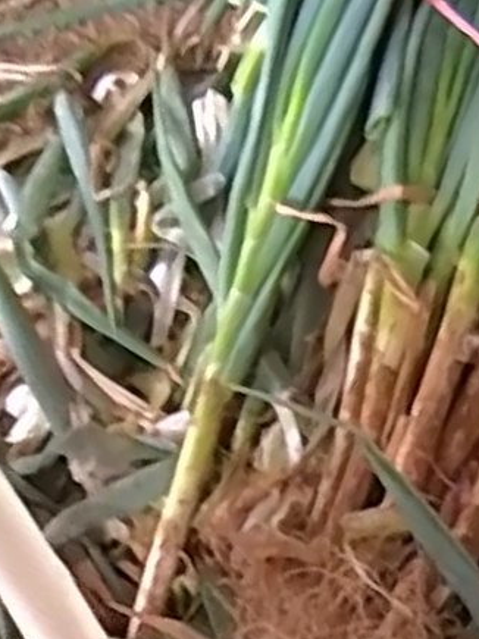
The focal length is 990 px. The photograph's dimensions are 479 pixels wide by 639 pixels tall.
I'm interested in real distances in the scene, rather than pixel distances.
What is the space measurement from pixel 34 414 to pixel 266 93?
0.377 meters

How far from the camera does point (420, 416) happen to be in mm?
772

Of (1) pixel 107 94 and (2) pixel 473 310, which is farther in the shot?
(1) pixel 107 94

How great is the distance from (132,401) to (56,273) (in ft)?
0.533

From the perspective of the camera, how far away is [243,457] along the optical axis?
852 mm

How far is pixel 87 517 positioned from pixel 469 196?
1.466 ft

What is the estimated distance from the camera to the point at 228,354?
0.858 m

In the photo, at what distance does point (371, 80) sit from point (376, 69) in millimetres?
13

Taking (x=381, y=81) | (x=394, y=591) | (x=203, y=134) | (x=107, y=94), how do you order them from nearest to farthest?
(x=394, y=591) < (x=381, y=81) < (x=203, y=134) < (x=107, y=94)

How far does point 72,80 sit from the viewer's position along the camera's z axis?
1.293m

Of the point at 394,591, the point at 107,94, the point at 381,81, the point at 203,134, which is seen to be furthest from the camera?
the point at 107,94

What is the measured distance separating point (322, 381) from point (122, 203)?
319 mm

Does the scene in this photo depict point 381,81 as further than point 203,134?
No

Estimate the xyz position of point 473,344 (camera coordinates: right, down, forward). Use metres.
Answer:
(0.192, 0.020, 0.800)

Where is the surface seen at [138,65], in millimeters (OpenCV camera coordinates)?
(-133, -338, 1312)

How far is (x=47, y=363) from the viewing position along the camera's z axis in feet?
3.139

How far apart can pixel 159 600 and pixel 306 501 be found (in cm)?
14.5

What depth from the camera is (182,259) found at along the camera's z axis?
975 mm

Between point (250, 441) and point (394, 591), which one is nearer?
point (394, 591)

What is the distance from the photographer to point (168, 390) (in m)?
0.917

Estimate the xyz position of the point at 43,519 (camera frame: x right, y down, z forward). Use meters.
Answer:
(-0.177, 0.181, 0.905)

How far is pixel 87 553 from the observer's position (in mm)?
872

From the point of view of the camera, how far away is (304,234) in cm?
88.3
